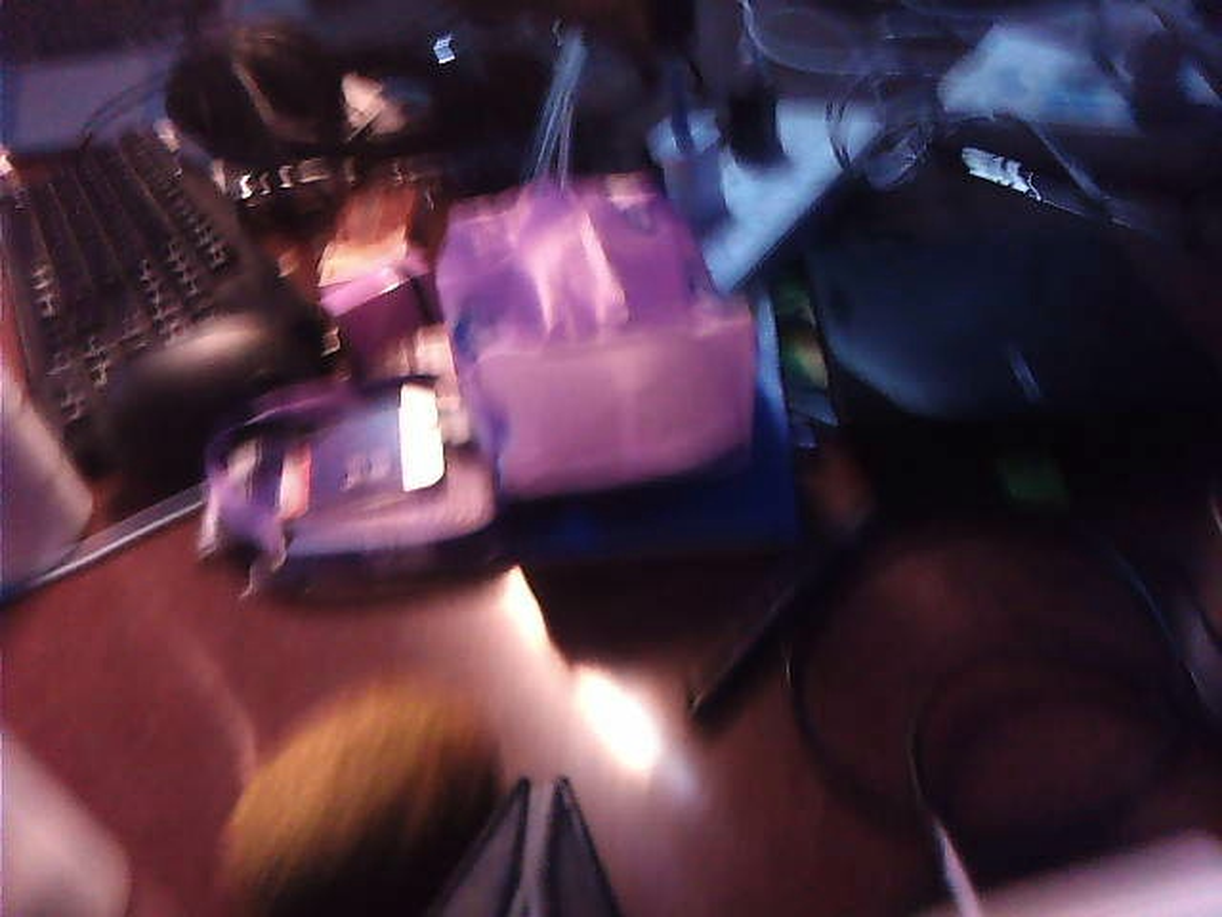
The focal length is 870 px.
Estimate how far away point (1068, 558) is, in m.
0.303
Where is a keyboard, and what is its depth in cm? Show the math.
Location: (125, 249)
Edge pixels: (24, 353), (233, 212)
Span in pixels = √((233 - 24)² + (353 - 212)²) = 252 px
True span ≈ 14.7 cm
Depth = focal length · true span / span in pixels = 870 · 14.7 / 252 = 50.8 cm
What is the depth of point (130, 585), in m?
0.363
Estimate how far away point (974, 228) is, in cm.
48.3
